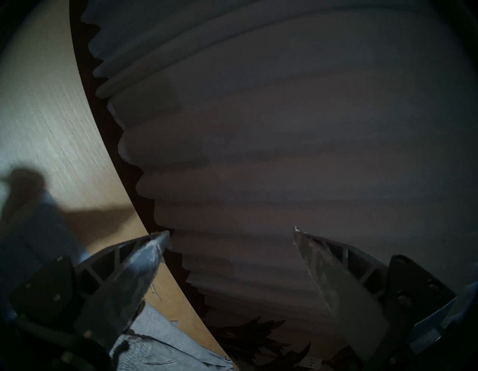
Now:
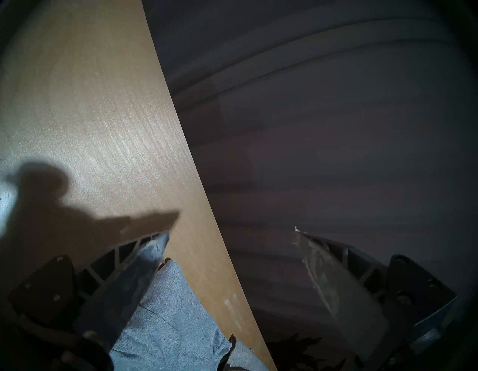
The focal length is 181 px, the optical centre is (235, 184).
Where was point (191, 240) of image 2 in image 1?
[76, 177]
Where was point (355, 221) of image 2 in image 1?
[305, 196]
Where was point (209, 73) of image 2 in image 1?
[160, 42]
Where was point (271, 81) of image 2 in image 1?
[218, 48]
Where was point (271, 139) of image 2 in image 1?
[221, 110]
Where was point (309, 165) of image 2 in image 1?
[258, 137]
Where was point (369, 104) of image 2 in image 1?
[316, 70]
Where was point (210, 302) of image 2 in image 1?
hidden
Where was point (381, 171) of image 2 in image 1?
[329, 141]
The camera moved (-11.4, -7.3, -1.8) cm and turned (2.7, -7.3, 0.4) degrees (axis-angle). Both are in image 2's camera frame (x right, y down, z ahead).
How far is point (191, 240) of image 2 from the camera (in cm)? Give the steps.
Same point in image 1: (76, 177)
Lens distortion: too large to triangulate
Depth ≈ 24.4 cm
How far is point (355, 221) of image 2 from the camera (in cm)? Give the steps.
Same point in image 1: (305, 196)
Lens distortion: too large to triangulate
Depth ≈ 68.3 cm
